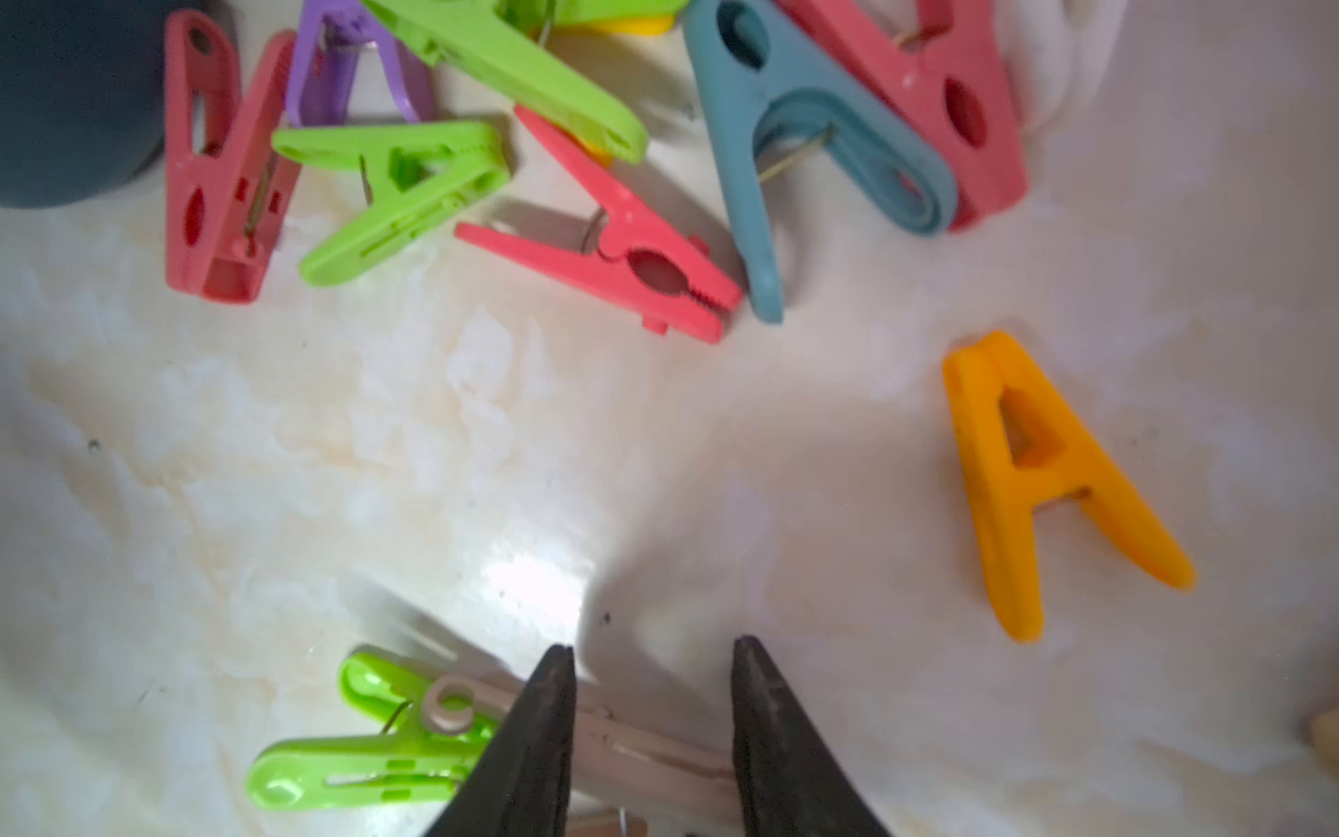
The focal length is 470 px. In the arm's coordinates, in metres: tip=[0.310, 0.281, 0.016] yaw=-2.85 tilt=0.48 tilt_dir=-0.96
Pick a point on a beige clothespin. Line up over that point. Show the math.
Beige clothespin: pixel (651, 751)
Going straight down, the gripper lands at: (664, 661)
Gap right in the picture ≈ -0.001 m
Gap up in the picture ≈ -0.015 m
Picture right, in the arm's axes = (cos(yaw), sin(yaw)) = (cos(-2.85), sin(-2.85)) = (-0.958, -0.287)
Picture up, in the arm's axes = (-sin(yaw), cos(yaw)) = (0.287, -0.958)
Move = gap right × picture right + gap up × picture up = -0.001 × (-0.958, -0.287) + (-0.015) × (0.287, -0.958) = (-0.003, 0.015) m
Target = tip + move = (0.310, 0.281) + (-0.003, 0.015) = (0.307, 0.296) m
Distance to move = √((-0.003)² + 0.015²) = 0.015 m
Lined up already (within 0.02 m)? 0.015 < 0.02, so yes
